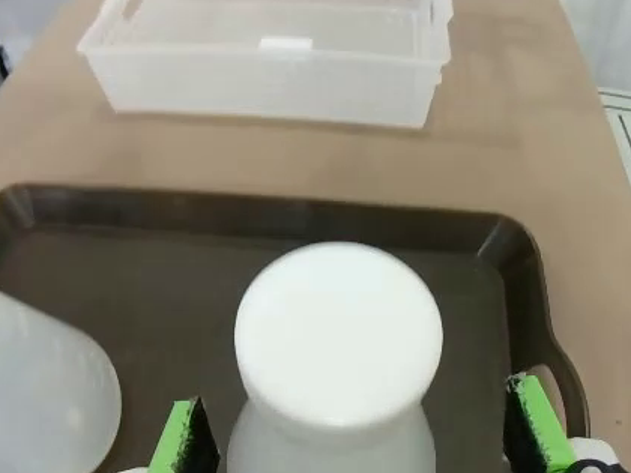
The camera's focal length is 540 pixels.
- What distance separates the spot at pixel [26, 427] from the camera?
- 21.7 cm.
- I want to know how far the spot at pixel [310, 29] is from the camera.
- 51.9 cm.
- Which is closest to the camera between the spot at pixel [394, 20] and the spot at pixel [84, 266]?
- The spot at pixel [84, 266].
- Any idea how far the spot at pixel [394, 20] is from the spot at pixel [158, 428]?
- 44.5 cm.
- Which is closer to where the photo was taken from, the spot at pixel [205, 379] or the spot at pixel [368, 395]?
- The spot at pixel [368, 395].
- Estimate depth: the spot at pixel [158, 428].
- 28.6 cm.
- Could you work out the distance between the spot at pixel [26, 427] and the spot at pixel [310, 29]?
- 44.2 cm.
